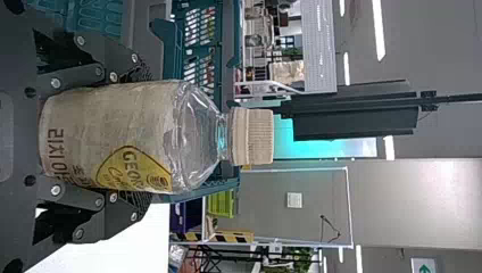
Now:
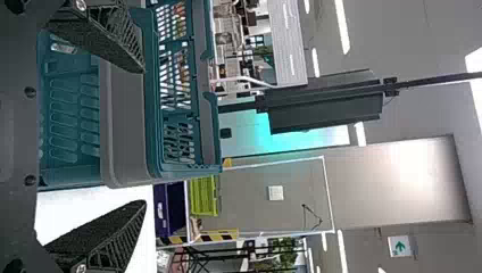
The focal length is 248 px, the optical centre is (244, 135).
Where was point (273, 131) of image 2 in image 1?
[296, 138]
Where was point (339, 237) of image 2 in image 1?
[357, 252]
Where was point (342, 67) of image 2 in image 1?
[375, 74]
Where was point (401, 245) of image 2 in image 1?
[426, 269]
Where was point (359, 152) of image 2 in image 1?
[386, 167]
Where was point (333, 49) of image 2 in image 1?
[366, 54]
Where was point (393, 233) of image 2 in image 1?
[418, 255]
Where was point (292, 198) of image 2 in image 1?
[311, 207]
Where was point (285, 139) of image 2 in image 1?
[308, 146]
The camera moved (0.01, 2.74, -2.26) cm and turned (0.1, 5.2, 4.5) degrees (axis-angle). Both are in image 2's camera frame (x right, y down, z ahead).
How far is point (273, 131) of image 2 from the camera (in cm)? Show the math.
In image 1: (296, 138)
Lens distortion: small
Corrected for the turn = (296, 138) rotated by (-0.1, -5.2, -4.5) degrees = (273, 135)
Shift in y = 135 − 131 = 4 px, too small to triangulate
Estimated depth ≈ 160.4 cm
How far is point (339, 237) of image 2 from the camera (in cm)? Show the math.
In image 1: (357, 252)
Lens distortion: small
Corrected for the turn = (357, 252) rotated by (-0.1, -5.2, -4.5) degrees = (339, 240)
Shift in y = 240 − 237 = 3 px, too small to triangulate
Estimated depth ≈ 421.2 cm
